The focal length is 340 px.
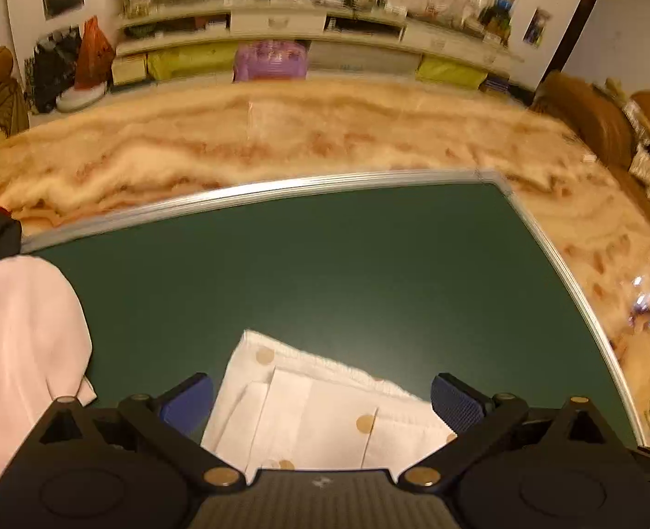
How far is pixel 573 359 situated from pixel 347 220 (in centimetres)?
26.5

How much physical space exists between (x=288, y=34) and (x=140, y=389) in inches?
68.72

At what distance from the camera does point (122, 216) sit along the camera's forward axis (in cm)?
27.1

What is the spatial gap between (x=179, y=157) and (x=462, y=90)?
210.9 cm

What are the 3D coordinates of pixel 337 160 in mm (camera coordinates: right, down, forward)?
(15, -122, 387)

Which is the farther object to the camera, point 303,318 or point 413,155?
point 413,155

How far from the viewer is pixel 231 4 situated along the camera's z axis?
1.255 m

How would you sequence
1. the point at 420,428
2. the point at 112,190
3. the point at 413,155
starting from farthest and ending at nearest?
the point at 413,155, the point at 112,190, the point at 420,428

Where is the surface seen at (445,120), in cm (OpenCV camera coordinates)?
(20.2, -24.6, 51.8)

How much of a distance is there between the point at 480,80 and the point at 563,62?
1399 millimetres

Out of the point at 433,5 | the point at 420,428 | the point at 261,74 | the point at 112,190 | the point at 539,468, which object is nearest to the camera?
the point at 539,468

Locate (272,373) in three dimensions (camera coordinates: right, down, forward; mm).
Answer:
(-33, 68, 205)

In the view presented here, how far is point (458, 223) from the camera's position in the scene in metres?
0.338

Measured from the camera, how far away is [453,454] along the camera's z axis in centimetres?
6.3

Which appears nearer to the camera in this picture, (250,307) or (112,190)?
(250,307)

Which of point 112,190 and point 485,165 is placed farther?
point 485,165

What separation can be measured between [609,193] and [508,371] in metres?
0.636

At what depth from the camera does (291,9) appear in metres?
1.329

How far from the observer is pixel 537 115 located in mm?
705

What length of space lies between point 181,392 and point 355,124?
42.9 cm

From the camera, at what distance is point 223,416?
18.3 centimetres

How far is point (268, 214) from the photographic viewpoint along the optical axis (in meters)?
0.297

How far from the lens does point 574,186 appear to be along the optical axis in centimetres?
50.9
